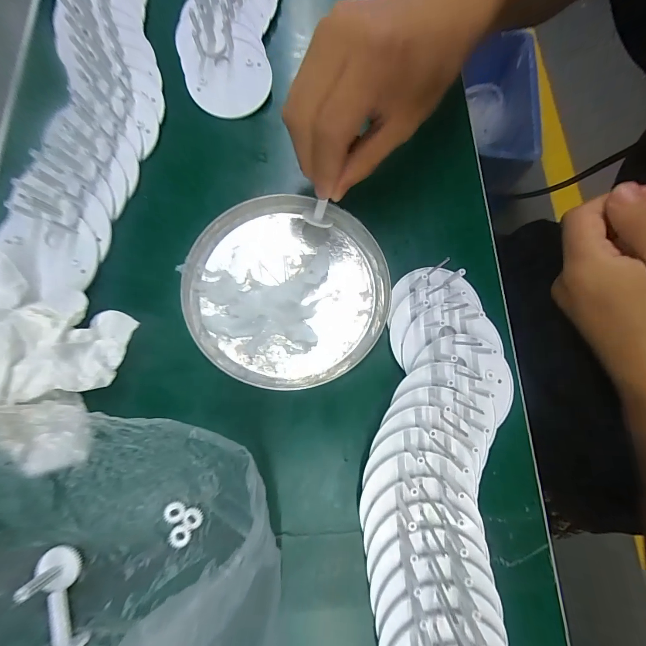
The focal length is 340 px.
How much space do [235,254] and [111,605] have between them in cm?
19.8

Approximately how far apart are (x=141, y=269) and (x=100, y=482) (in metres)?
0.124

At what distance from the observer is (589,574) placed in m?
0.828

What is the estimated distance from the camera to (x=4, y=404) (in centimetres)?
15.7

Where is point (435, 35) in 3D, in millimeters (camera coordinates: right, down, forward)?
(53, -135, 161)

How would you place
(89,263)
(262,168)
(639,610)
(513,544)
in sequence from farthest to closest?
(639,610), (262,168), (89,263), (513,544)

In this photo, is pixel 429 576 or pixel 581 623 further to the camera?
pixel 581 623

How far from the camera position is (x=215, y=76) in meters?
0.256

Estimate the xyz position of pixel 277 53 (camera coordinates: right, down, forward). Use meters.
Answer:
(-0.037, -0.220, 0.278)

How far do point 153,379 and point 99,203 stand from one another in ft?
0.387

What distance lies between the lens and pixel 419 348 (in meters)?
0.210

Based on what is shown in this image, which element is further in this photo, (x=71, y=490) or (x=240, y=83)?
(x=240, y=83)

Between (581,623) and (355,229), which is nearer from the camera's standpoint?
(355,229)

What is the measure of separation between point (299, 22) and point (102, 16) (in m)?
0.153

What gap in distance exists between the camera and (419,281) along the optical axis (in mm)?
221

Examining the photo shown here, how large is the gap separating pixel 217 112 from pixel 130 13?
0.342 feet

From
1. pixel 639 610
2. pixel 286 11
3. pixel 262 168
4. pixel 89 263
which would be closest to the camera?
pixel 89 263

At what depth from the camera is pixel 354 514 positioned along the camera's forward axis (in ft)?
0.627

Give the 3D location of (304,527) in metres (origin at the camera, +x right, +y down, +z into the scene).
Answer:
(-0.010, 0.112, 0.188)

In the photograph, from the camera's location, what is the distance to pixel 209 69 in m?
0.255

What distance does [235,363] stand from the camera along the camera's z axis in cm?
20.7

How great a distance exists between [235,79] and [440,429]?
0.931ft

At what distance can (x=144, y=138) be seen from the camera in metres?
0.240
